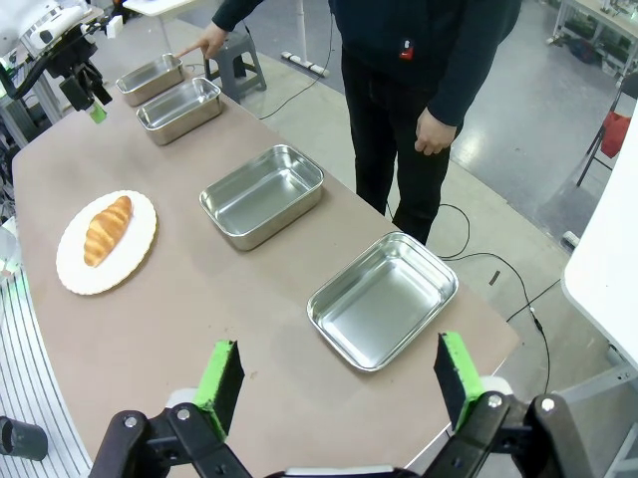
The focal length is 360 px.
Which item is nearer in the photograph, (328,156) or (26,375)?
(26,375)

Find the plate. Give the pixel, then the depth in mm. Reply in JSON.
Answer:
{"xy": [83, 277], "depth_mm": 539}

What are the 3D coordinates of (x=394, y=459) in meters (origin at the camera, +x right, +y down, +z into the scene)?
(0.092, 0.264, 0.386)

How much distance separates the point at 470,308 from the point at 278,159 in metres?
0.399

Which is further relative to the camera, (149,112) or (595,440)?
(595,440)

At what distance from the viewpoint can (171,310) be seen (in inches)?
20.16

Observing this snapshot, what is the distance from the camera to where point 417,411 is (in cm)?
41.8

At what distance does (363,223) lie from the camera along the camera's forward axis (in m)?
0.580

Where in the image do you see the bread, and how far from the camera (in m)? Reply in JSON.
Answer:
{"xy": [106, 230], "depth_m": 0.552}

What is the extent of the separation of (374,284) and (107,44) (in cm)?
464.3

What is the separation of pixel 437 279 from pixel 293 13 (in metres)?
3.682

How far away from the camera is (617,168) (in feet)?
2.161

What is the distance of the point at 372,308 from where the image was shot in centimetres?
50.0

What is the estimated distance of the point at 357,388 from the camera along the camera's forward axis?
440mm

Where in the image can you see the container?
(151, 77)

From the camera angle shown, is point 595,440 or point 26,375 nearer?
point 26,375

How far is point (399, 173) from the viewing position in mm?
1089

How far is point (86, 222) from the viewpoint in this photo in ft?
1.985

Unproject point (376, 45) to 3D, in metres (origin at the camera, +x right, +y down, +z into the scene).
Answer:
(0.120, -0.427, 0.680)

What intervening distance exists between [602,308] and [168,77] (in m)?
1.101
